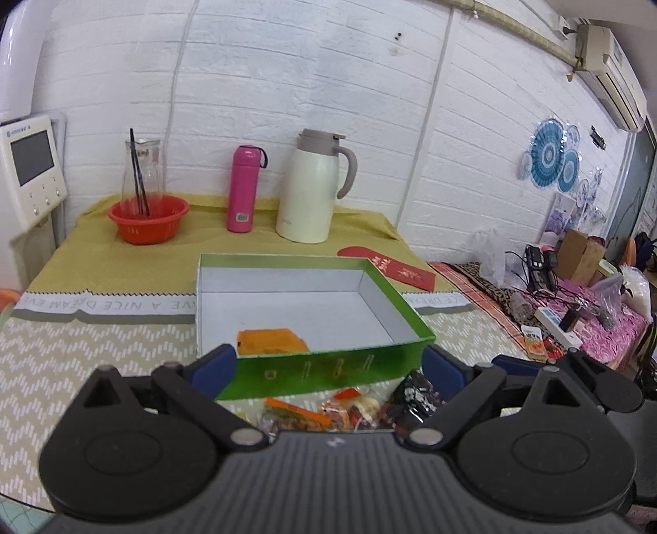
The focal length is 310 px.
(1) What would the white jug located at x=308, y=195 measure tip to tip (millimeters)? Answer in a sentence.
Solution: The estimate for the length of the white jug located at x=308, y=195 is 261 millimeters.
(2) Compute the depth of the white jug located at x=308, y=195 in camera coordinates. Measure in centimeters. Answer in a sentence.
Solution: Seen from the camera, the white jug located at x=308, y=195 lies at a depth of 66.1 centimeters.
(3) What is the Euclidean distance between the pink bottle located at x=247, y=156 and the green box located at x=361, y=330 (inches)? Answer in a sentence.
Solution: Going straight from the pink bottle located at x=247, y=156 to the green box located at x=361, y=330 covers 17.2 inches.
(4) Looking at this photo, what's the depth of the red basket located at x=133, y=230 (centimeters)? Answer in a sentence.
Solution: In this image, the depth of the red basket located at x=133, y=230 is roughly 49.4 centimeters.
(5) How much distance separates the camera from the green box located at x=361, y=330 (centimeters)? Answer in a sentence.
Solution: Seen from the camera, the green box located at x=361, y=330 lies at a depth of 45.7 centimeters.
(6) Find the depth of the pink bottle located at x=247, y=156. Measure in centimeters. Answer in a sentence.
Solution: From the lens, the pink bottle located at x=247, y=156 is about 60.9 centimeters away.
